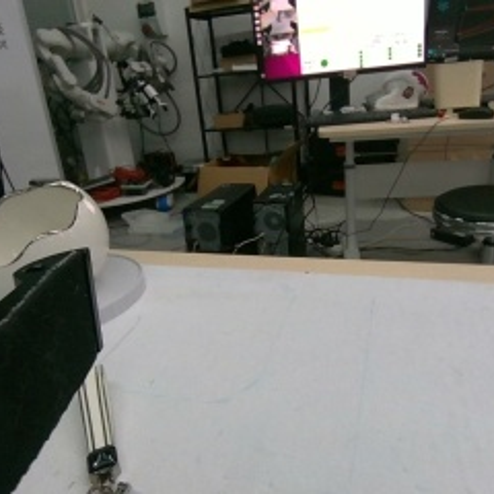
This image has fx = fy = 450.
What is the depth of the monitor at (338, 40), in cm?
159.9
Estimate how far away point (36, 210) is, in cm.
45.4
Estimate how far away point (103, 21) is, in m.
3.079
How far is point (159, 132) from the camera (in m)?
3.458
